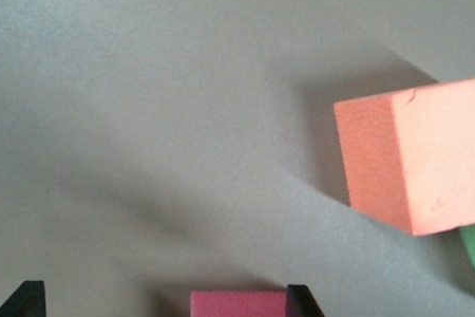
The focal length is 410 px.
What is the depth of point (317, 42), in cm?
21.8
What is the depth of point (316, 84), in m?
0.220
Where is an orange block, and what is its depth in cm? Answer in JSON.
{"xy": [434, 153], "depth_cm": 16.2}
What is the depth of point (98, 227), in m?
0.219
